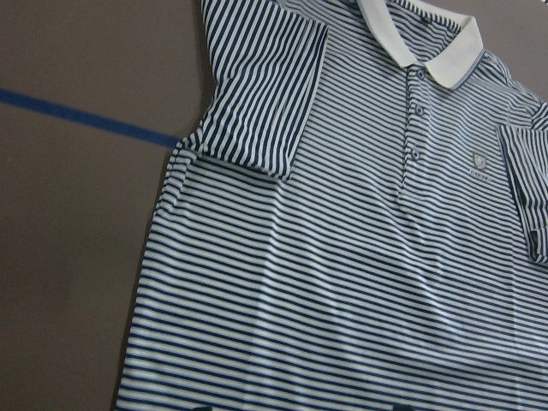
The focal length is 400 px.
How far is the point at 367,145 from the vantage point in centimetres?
37.6

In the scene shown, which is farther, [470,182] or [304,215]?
[470,182]

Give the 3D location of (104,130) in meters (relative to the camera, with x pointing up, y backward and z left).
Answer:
(0.055, -0.282, 0.120)

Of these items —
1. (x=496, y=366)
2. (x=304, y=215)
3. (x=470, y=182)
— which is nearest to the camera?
(x=304, y=215)

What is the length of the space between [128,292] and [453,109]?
0.38 metres

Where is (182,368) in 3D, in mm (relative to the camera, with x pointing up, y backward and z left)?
(-106, -262, 60)

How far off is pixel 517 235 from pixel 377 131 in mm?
198

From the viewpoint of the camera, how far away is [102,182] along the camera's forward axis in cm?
27.2

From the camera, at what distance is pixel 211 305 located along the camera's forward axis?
0.913ft

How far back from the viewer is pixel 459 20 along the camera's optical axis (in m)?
0.47

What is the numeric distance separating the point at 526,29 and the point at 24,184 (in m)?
0.64

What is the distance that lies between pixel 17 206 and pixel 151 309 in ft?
0.35

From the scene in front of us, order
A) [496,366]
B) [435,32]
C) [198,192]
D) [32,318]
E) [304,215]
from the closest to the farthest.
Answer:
1. [32,318]
2. [198,192]
3. [304,215]
4. [496,366]
5. [435,32]

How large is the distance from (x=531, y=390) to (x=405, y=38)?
15.09 inches

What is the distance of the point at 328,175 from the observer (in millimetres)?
347

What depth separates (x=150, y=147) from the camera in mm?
292

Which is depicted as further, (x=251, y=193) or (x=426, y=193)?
(x=426, y=193)

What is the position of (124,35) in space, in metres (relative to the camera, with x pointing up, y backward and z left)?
(0.133, -0.308, 0.116)

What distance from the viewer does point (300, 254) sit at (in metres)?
0.32

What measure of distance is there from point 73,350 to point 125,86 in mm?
187

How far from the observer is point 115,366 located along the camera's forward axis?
24.7cm

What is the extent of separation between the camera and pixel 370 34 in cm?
41.9

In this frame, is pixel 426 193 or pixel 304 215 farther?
pixel 426 193
